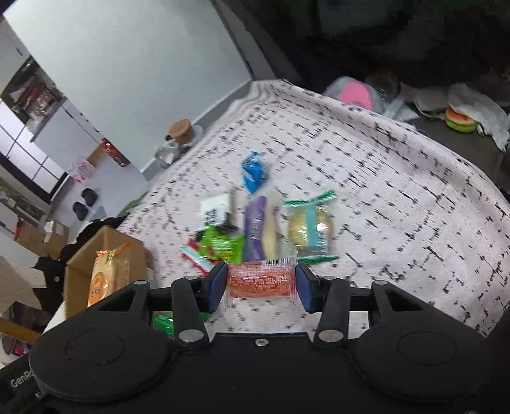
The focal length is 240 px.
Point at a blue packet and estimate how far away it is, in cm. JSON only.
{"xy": [253, 172], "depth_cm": 31.0}
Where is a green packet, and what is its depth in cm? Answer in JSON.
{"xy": [221, 245], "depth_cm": 28.3}
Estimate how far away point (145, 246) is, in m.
0.383
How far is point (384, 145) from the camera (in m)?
0.261
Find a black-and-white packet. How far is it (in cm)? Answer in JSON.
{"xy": [216, 211], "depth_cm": 31.4}
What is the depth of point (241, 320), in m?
0.253
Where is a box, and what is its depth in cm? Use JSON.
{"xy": [78, 271], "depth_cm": 33.1}
